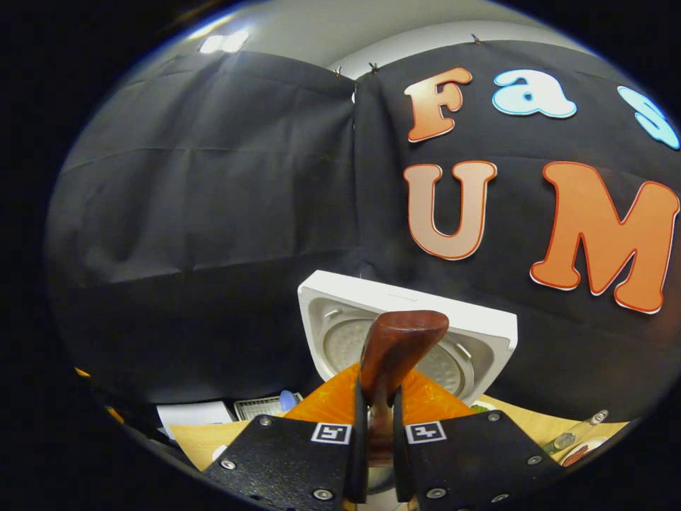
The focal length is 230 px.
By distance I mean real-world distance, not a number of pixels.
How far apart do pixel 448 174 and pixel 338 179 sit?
1.359 ft

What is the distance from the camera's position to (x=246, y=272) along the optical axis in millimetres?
689

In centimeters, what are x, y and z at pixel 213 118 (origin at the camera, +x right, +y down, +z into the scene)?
(-45.0, -50.6, 54.0)

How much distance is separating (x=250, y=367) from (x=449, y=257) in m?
0.851

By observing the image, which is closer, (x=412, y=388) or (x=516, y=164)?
(x=412, y=388)

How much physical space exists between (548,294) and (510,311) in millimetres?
107

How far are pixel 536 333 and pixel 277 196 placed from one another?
840 mm

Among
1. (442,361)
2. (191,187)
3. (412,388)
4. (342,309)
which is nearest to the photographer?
(412,388)

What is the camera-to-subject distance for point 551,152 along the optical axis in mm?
280

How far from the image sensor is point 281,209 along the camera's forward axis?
2.333 feet

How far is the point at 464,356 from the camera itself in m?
0.148

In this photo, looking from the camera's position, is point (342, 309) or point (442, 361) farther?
point (342, 309)

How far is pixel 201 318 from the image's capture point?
0.633m

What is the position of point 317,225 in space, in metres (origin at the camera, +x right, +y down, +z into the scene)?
(-0.081, -0.117, 0.776)

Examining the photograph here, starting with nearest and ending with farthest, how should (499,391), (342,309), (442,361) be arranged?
(442,361) → (342,309) → (499,391)

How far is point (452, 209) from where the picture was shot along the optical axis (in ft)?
1.737

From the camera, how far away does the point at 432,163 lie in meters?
0.567

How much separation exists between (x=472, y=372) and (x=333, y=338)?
15.1 cm

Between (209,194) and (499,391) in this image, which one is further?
(209,194)

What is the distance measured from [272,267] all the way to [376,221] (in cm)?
40.0

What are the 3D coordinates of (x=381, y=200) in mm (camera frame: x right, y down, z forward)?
(139, -216, 758)

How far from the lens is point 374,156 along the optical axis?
76.9 cm

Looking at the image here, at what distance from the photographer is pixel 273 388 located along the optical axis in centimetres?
80.9
